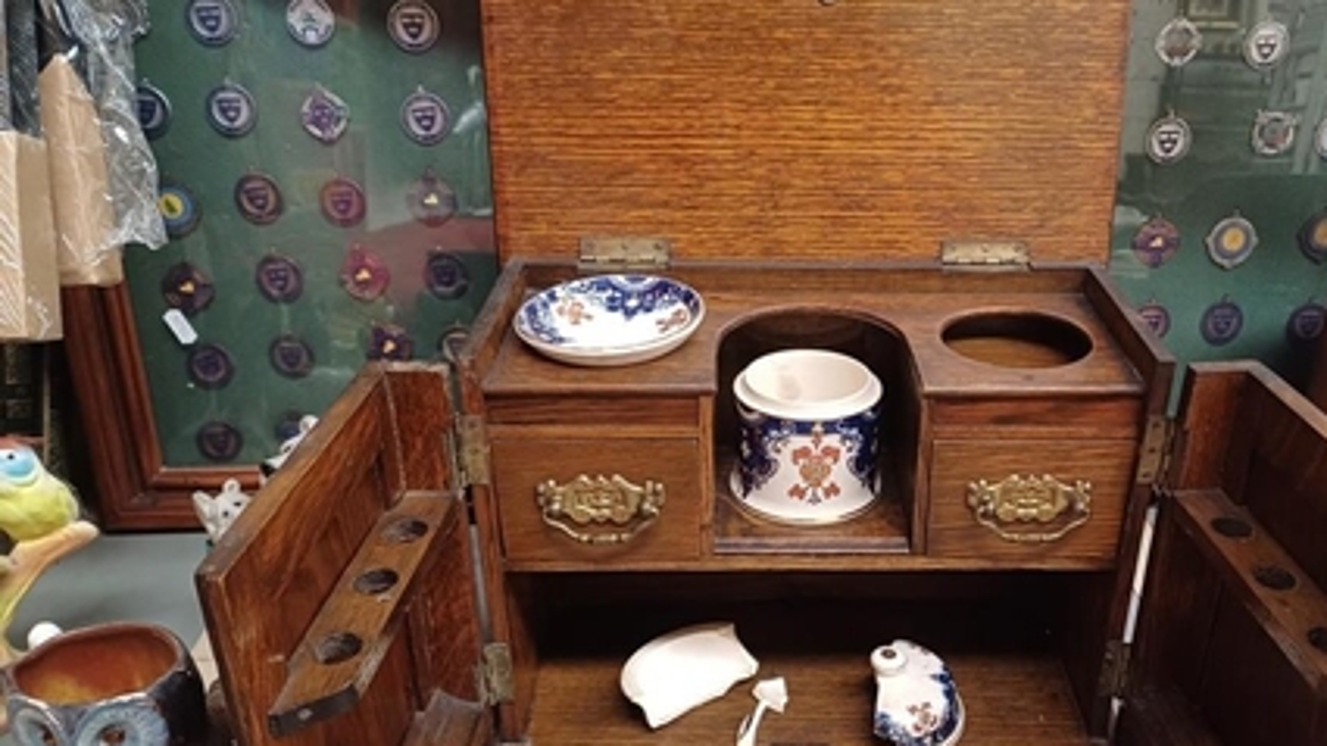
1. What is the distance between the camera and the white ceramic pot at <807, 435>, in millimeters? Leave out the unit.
919
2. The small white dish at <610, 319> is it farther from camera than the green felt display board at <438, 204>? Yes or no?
no
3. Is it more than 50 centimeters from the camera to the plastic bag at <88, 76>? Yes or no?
yes
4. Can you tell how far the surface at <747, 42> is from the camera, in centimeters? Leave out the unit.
96.6
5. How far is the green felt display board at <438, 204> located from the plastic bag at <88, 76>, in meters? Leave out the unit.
0.236
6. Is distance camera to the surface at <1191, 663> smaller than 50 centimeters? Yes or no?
no
